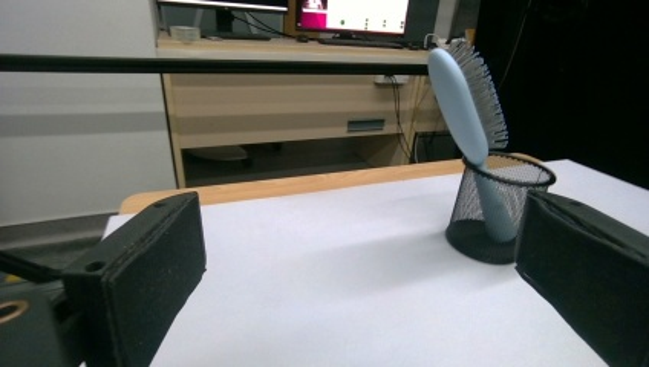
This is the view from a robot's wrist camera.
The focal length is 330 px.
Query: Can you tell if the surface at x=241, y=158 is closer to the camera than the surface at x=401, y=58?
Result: No
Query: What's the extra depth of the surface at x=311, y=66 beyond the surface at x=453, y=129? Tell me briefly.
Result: 0.814 m farther.
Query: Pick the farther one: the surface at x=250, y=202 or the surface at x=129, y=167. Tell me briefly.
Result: My answer is the surface at x=129, y=167.
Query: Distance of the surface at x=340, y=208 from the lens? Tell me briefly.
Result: It's roughly 0.436 m from the lens.
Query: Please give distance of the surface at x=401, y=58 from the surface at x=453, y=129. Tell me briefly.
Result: Close to 1.308 m.
